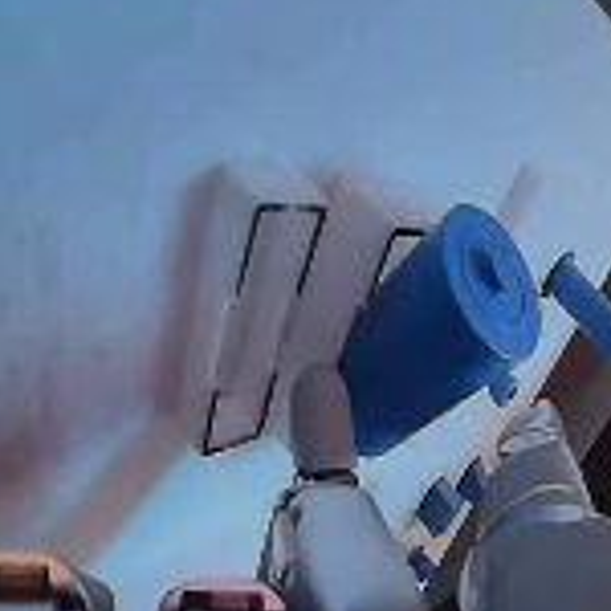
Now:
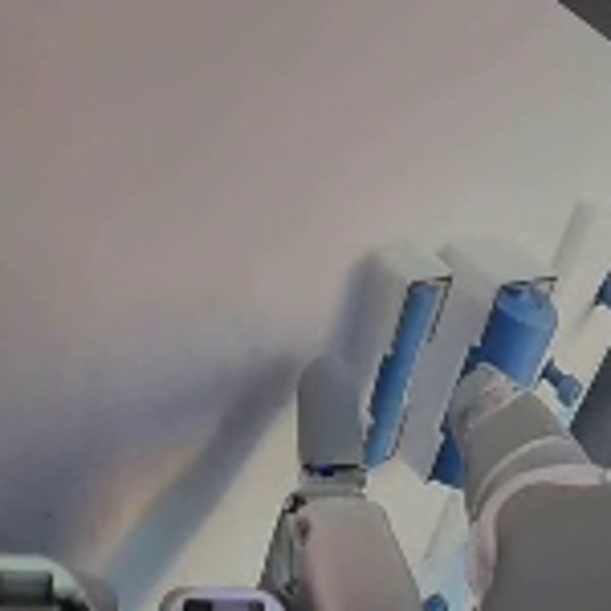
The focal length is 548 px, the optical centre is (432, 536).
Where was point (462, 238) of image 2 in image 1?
[379, 169]
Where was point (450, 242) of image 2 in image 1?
[362, 169]
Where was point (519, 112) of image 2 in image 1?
[458, 29]
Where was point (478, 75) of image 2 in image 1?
out of view
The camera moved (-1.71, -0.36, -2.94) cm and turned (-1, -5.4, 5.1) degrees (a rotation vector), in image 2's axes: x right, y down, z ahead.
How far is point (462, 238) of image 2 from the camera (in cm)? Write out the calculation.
In image 1: (379, 169)
Lens distortion: too large to triangulate
Depth ≈ 15.6 cm
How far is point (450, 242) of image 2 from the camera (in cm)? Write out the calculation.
In image 1: (362, 169)
Lens distortion: too large to triangulate
Depth ≈ 15.2 cm
